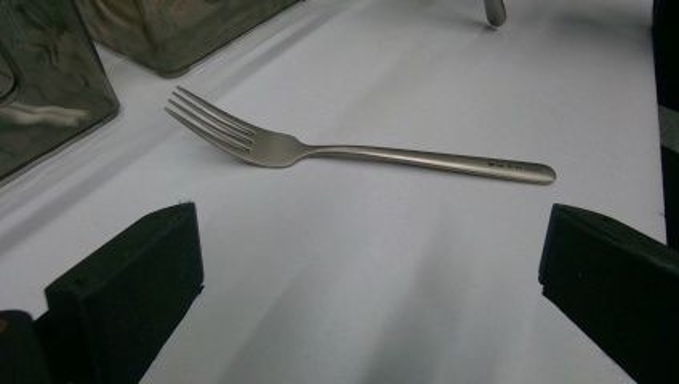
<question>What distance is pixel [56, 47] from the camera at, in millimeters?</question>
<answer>140 millimeters.</answer>
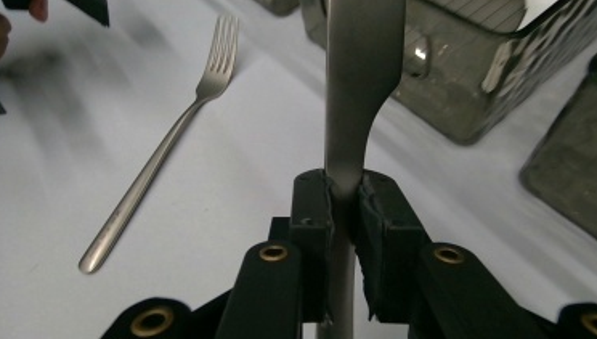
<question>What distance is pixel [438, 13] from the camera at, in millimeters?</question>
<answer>146 millimeters.</answer>
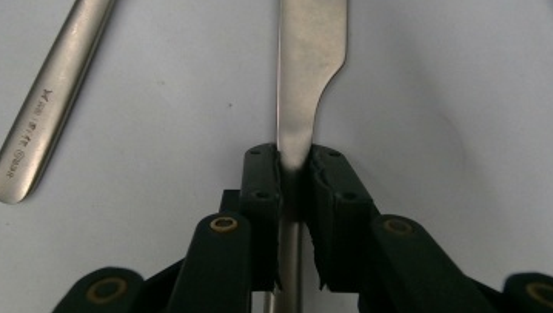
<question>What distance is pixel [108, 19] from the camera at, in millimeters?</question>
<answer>95 millimeters.</answer>
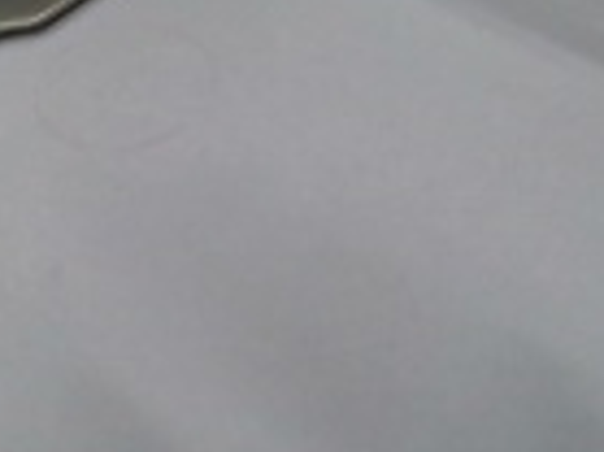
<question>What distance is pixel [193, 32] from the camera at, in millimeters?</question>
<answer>209 millimeters.</answer>
